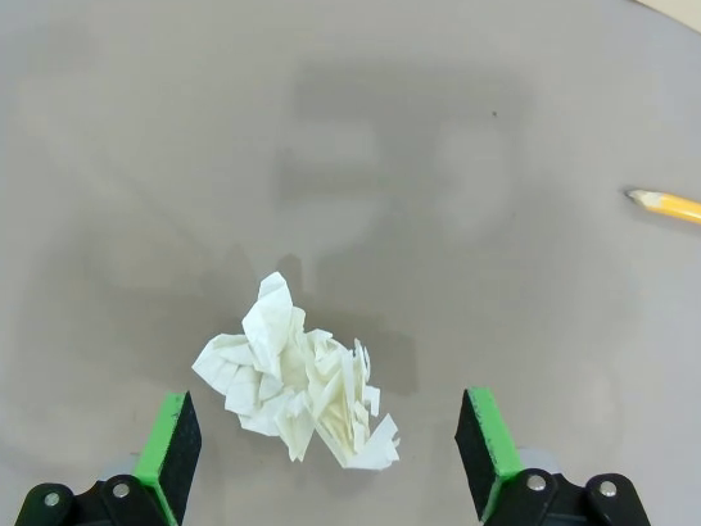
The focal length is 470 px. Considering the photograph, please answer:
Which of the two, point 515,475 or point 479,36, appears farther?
point 479,36

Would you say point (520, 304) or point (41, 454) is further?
point (41, 454)

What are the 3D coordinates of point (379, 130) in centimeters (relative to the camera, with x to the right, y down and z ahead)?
(1.0, -4.4, 15.0)

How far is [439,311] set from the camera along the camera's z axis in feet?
0.52

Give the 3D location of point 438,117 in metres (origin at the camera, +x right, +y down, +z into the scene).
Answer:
(0.029, -0.048, 0.148)

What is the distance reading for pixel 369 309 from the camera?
160 mm

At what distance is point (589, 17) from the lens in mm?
139

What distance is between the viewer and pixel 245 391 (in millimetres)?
145

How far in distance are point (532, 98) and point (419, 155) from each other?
0.04 meters

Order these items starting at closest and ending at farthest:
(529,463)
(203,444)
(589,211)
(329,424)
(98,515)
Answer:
(98,515), (529,463), (329,424), (589,211), (203,444)

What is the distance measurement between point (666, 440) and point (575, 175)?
0.424 ft

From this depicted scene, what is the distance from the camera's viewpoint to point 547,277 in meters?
0.16

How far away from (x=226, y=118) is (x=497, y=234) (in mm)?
100

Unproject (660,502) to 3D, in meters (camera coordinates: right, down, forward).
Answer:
(0.155, 0.117, 0.173)

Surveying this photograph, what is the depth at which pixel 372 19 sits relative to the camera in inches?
5.62

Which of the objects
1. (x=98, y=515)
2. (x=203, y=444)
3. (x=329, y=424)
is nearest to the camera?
(x=98, y=515)

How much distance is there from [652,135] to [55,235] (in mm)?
234

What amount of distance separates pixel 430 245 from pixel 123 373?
5.07 inches

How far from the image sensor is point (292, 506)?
17.6 cm

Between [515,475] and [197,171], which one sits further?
[197,171]

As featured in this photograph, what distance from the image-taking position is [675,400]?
0.16 meters

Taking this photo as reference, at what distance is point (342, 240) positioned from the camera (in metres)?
0.16

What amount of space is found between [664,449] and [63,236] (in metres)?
0.27
